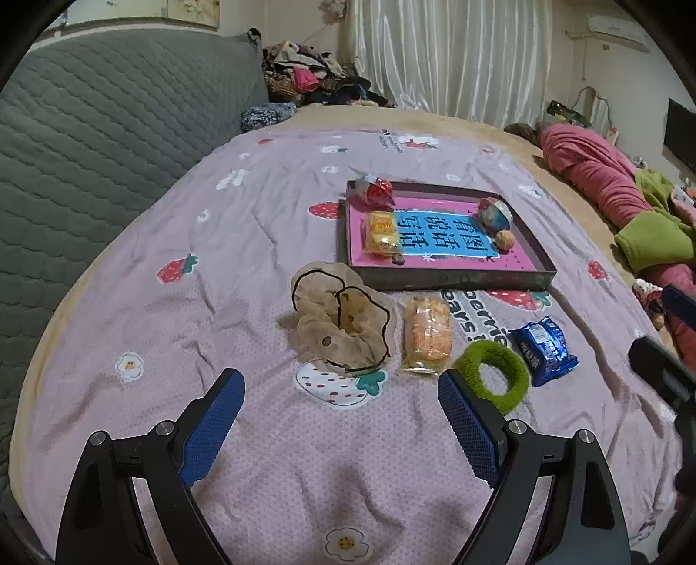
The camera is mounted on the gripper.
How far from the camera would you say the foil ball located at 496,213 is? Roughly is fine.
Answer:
0.37 m.
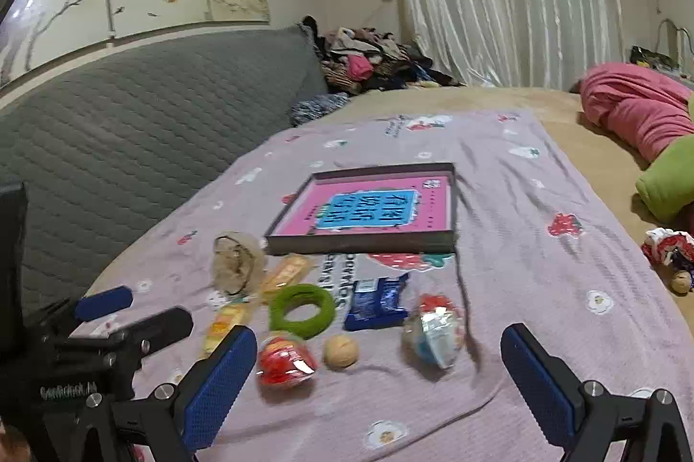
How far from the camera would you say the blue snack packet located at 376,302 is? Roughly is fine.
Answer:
0.30 m.
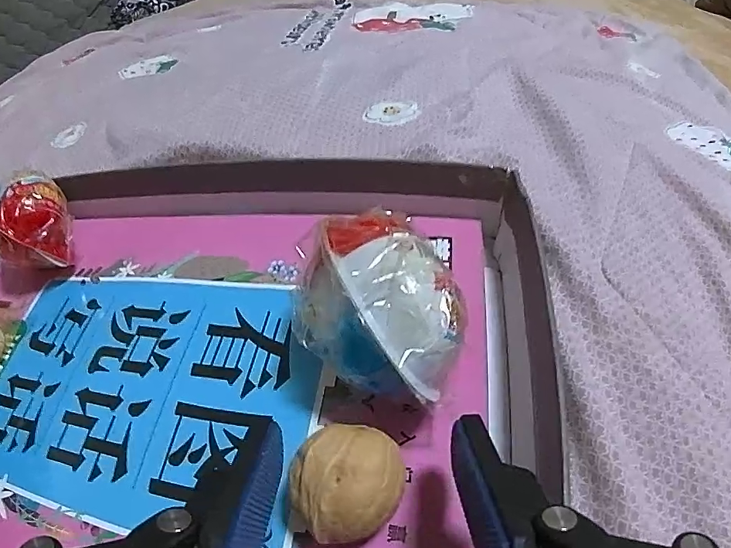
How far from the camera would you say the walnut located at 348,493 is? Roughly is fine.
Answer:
0.12 m.
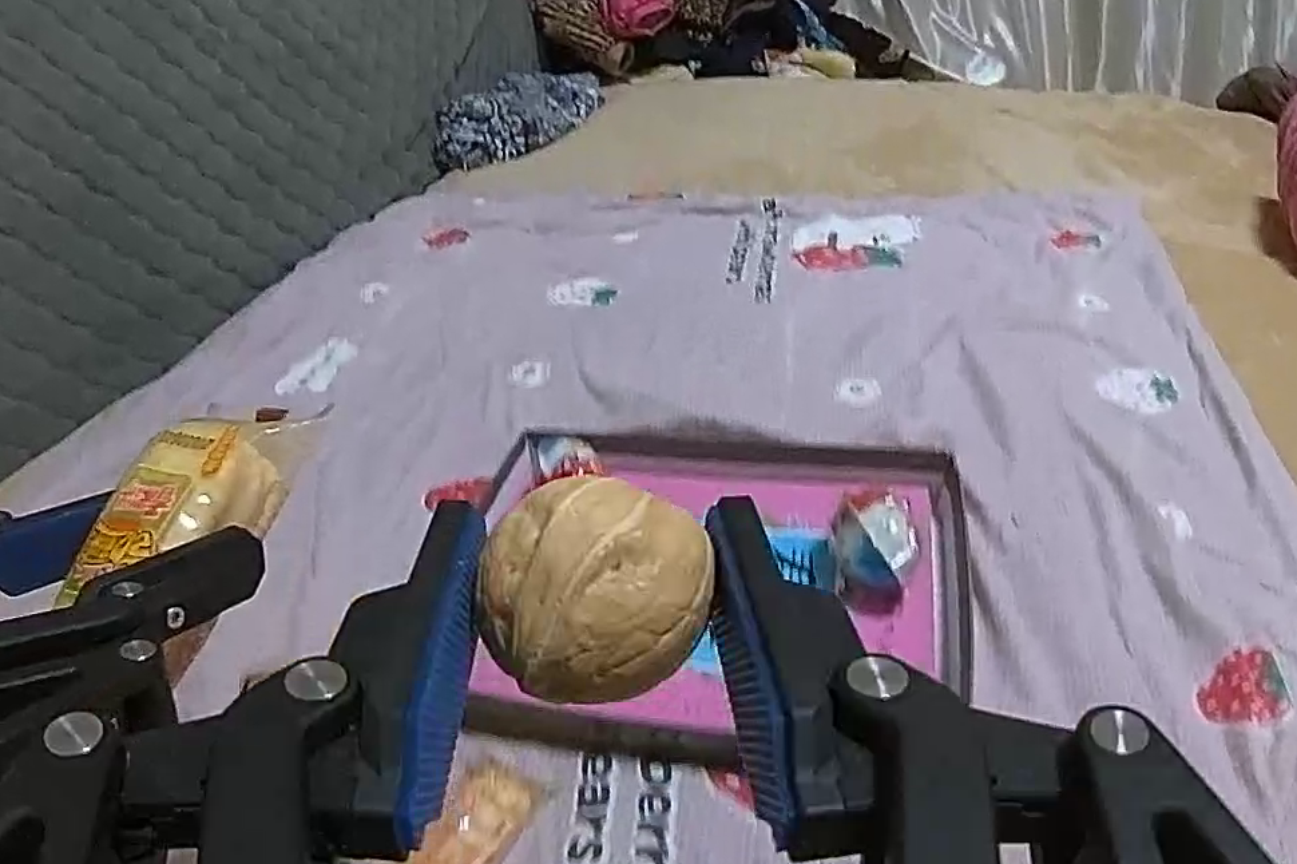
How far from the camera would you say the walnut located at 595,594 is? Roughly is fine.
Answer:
0.09 m.
